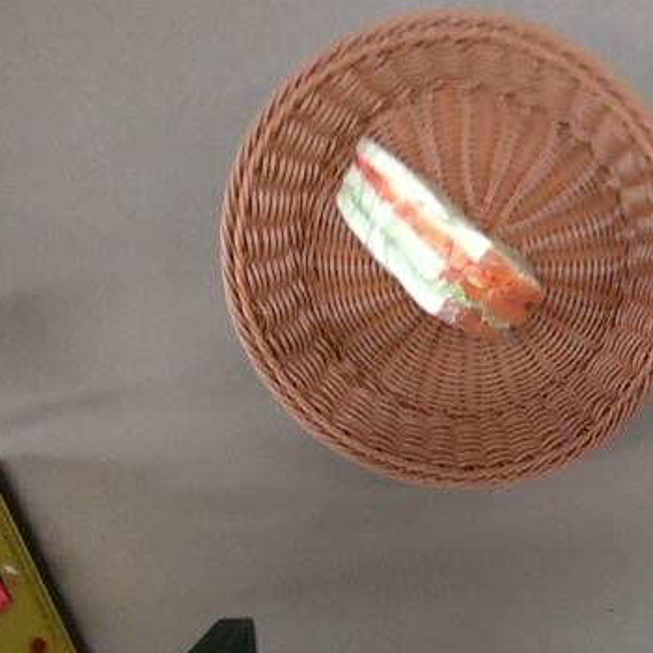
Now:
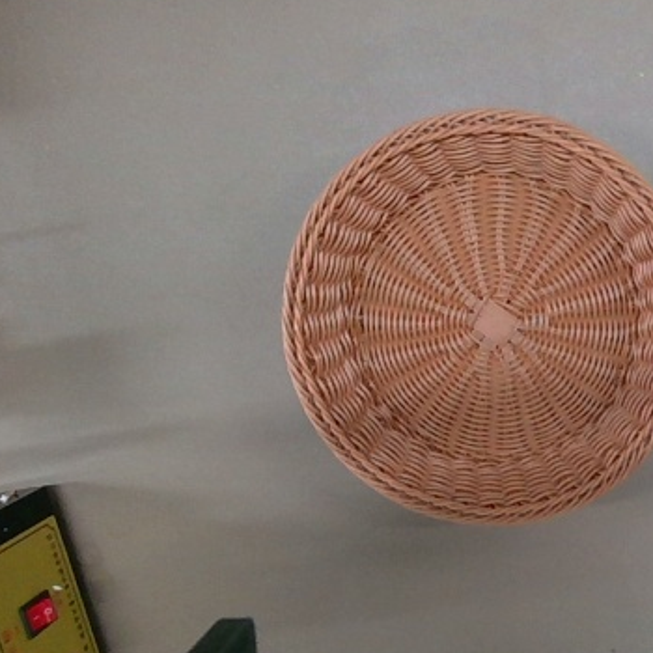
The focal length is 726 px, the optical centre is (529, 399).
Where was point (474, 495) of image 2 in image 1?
[451, 456]
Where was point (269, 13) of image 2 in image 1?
out of view
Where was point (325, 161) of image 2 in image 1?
[261, 82]
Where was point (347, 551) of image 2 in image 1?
[321, 517]
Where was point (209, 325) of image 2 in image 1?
[148, 278]
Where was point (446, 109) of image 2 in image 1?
[397, 13]
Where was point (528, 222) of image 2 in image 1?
[498, 146]
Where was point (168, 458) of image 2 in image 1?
[119, 425]
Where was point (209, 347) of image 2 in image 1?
[151, 303]
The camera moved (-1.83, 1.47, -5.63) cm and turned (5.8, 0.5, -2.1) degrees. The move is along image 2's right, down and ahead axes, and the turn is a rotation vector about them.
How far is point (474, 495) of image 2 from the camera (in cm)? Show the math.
Same point in image 1: (451, 456)
Lens distortion: small
Without the rotation = (451, 456) rotated by (-5.8, -0.5, 2.1) degrees = (440, 528)
Disparity in x = 440 - 474 = -34 px
Pixels from centre = 440 - 529 = -89 px
Depth = (focal length * move right - pixels from centre * move ahead) / disparity = (726 * (-1.83) - (-89) * (-5.63)) / (-34) = (-1328.58 - 501.07) / (-34) = -1829.65 / (-34) = 53.8 cm
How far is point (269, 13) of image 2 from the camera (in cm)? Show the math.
Same point in image 1: out of view, so can't triangulate
Estimated depth ≈ 51.8 cm
